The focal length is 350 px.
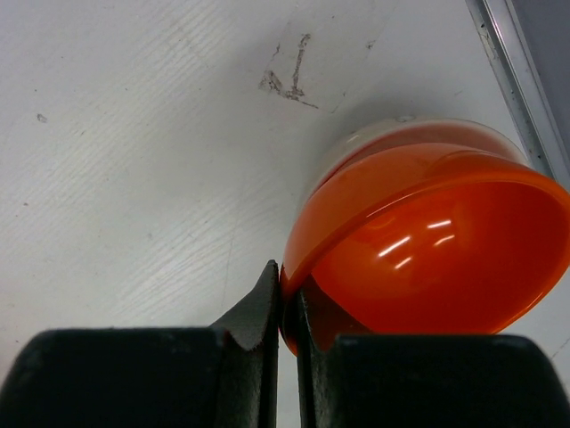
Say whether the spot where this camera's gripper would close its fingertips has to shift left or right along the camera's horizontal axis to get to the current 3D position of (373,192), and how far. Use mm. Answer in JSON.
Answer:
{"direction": "right", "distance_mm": 25}

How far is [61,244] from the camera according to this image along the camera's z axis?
21.5 centimetres

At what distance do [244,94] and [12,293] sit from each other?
202 mm

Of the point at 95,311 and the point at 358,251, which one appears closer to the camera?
the point at 358,251

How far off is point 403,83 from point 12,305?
28.5 cm

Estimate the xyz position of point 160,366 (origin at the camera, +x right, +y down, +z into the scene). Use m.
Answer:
(-0.012, 0.013, 0.032)

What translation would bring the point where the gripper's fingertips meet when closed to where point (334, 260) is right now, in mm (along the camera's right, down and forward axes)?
(21, 1, 13)

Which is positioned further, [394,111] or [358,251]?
[394,111]

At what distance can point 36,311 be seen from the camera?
0.779 ft

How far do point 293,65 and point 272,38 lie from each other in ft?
0.053

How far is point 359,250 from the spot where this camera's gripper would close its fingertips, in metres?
0.037

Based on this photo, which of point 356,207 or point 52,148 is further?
point 52,148

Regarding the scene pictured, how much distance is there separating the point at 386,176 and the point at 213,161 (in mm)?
121

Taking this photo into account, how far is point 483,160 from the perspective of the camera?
0.104 meters

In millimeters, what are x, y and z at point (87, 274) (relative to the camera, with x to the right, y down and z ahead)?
(-134, 36, 227)

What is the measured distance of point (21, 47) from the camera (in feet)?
0.539

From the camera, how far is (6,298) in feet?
0.754

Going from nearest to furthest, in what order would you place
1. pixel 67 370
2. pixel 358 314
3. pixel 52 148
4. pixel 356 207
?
pixel 67 370 → pixel 356 207 → pixel 358 314 → pixel 52 148

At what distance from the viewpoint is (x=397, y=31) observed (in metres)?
0.178

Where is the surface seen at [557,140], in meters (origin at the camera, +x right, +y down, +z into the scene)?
(0.177, -0.053, 0.230)

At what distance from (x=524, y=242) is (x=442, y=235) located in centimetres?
3.3

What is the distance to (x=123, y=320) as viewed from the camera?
0.249 metres

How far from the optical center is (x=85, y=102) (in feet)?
0.584

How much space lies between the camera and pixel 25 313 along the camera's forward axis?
0.777 ft

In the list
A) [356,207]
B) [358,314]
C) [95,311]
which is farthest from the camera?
[95,311]

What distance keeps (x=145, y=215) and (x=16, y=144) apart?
0.074 meters

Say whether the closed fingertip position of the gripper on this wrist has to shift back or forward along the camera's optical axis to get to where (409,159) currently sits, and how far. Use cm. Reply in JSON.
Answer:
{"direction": "back", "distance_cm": 3.9}
